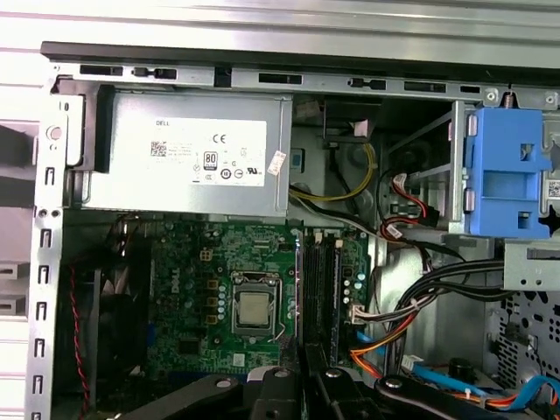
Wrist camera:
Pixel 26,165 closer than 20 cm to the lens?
nope
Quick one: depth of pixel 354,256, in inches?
14.4 in
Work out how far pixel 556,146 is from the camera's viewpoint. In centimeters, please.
22.2 cm
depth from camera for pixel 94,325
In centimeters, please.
22.1 cm
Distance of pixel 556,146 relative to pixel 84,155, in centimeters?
30.1 cm
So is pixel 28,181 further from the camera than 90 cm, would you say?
nope
